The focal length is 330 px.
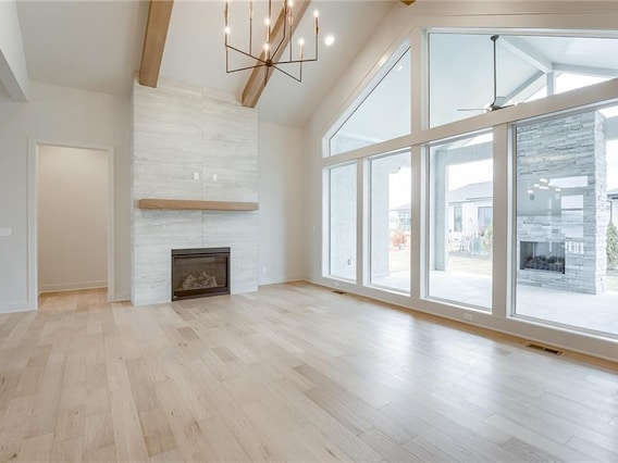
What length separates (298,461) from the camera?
1.77 meters

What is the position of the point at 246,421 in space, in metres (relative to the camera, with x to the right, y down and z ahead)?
(-0.41, 1.23, 2.13)

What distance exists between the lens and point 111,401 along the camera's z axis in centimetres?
235

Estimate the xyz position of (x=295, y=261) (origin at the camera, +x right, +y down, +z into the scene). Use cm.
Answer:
(-31, 67, 734)

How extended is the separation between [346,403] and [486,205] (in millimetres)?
3115

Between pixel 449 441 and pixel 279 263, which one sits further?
pixel 279 263

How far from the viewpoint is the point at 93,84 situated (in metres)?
5.18

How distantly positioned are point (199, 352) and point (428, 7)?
5387 millimetres

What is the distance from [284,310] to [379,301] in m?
1.62

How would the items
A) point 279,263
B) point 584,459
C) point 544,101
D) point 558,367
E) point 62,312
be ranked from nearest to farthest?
1. point 584,459
2. point 558,367
3. point 544,101
4. point 62,312
5. point 279,263

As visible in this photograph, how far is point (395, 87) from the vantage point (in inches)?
212

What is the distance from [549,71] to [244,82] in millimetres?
4483

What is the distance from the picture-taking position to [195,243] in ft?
18.7

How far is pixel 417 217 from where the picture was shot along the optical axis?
4.86 m

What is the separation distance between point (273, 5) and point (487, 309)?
507 cm

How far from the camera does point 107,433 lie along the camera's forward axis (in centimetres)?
199

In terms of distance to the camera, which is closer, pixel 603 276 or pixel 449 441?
pixel 449 441

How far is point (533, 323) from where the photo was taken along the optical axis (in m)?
3.66

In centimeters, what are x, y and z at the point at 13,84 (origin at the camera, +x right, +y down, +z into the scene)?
(-380, -189, 416)

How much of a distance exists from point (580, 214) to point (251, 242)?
192 inches

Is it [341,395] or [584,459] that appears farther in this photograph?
[341,395]

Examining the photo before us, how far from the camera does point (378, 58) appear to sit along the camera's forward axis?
215 inches

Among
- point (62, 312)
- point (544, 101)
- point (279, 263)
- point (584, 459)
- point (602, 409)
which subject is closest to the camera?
point (584, 459)
